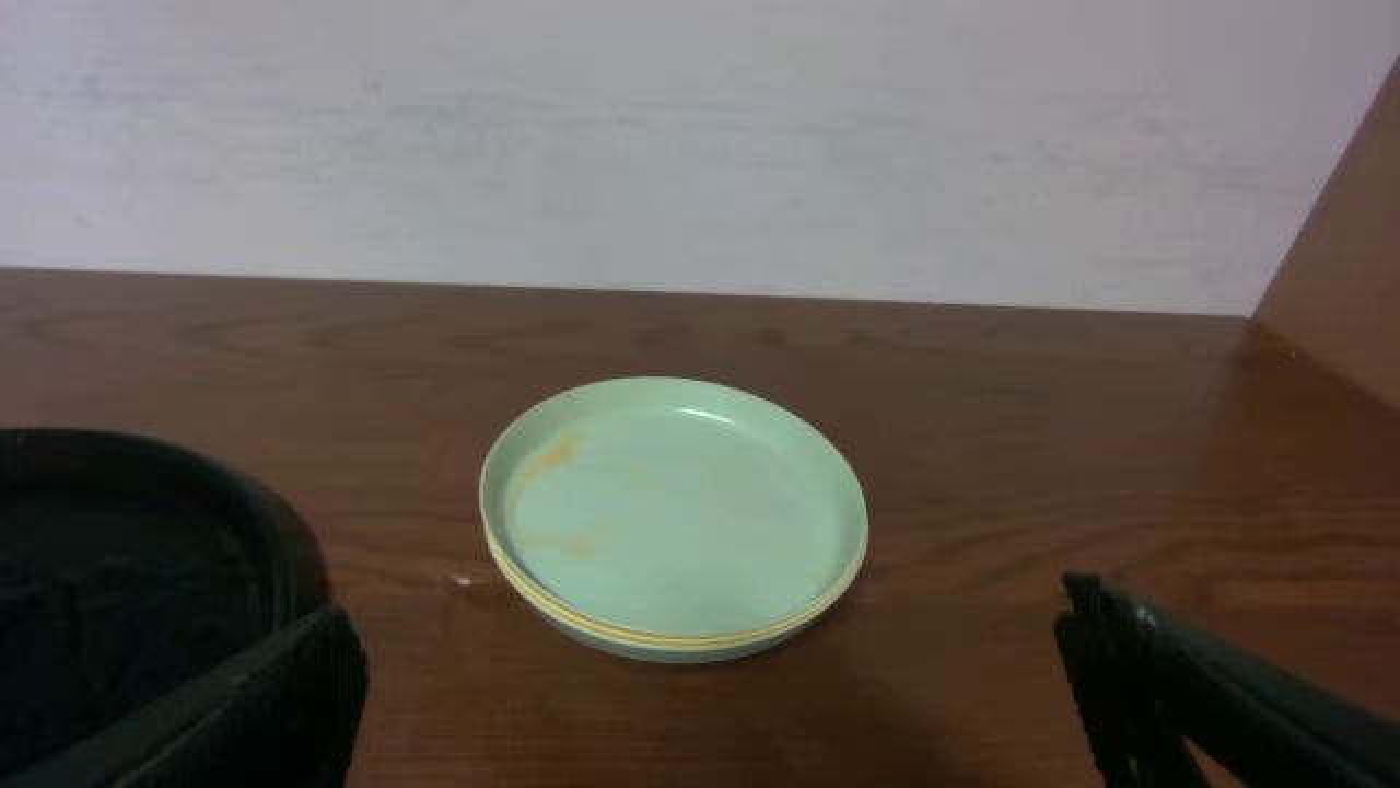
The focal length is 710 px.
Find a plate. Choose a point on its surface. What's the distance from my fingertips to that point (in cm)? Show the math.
Where the fingertips would meet: at (692, 652), depth ~ 9.5 cm
Plate: at (672, 504), depth ~ 35.6 cm
Forward = object depth - fingertip depth = 35.6 - 9.5 = 26.1 cm
Right of the fingertips ~ -1.0 cm
Down from the fingertips ~ 2.2 cm
Total distance = sqrt(forward**2 + right**2 + down**2) = sqrt(26.1**2 + (-1.0)**2 + 2.2**2) = 26.2 cm
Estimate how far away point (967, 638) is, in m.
0.304
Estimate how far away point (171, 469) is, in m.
0.346
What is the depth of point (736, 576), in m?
0.319
